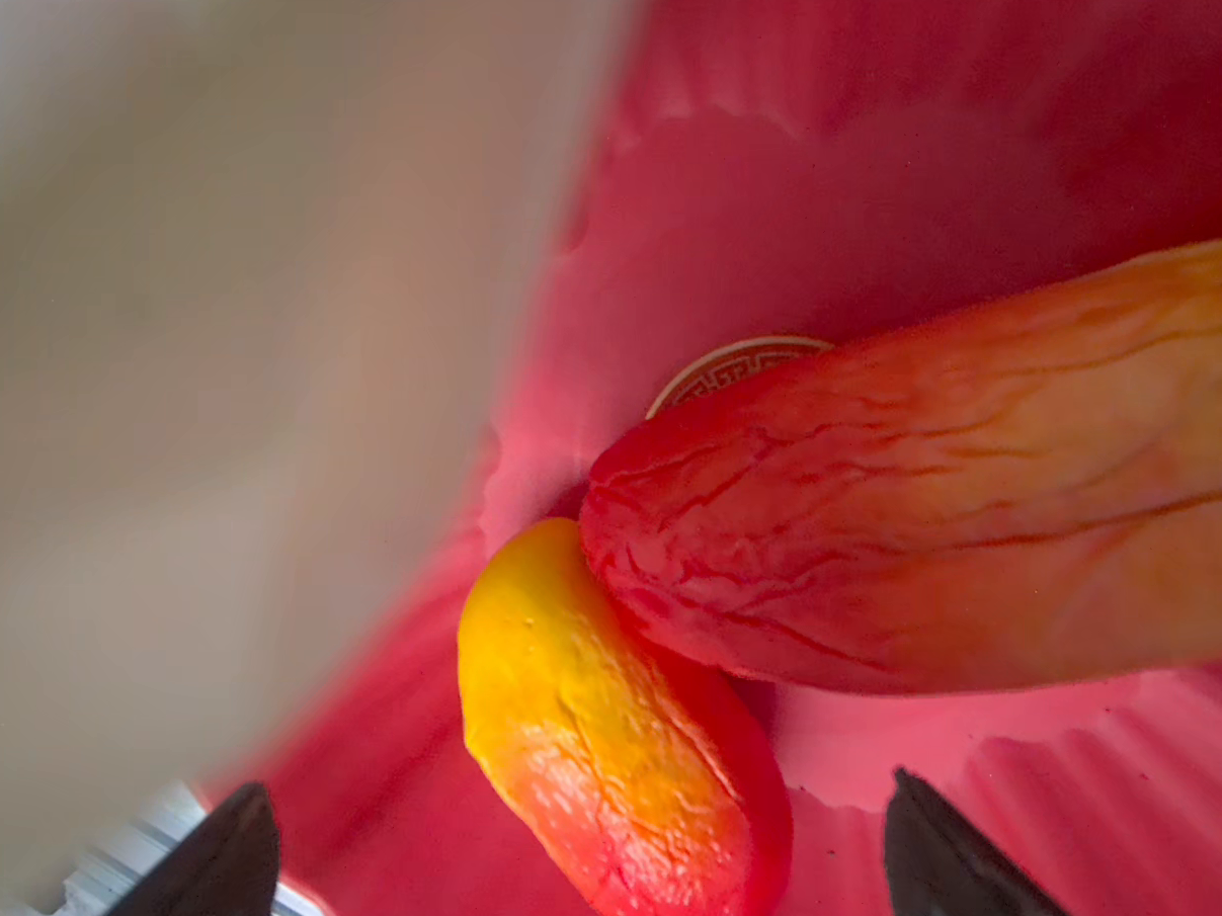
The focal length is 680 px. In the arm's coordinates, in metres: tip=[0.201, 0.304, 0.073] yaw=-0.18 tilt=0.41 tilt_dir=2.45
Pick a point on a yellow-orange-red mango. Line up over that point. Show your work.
Yellow-orange-red mango: at (1166, 462)
Spot straight below the gripper: (620, 700)
Offset right in the picture ≈ 0.065 m
Offset up in the picture ≈ 0.049 m
Picture right, in the arm's axes = (cos(yaw), sin(yaw)) = (cos(-0.18), sin(-0.18)) = (0.984, -0.179)
Picture up, in the arm's axes = (-sin(yaw), cos(yaw)) = (0.179, 0.984)
Move = offset right * picture right + offset up * picture up = 0.065 * (0.984, -0.179) + 0.049 * (0.179, 0.984) = (0.073, 0.037) m
New position = tip + move = (0.201, 0.304) + (0.073, 0.037) = (0.274, 0.341) m
Distance to move = sqrt(0.073^2 + 0.037^2) = 0.082 m
Already lined up (within 0.02 m)? 0.082 >= 0.02, so no
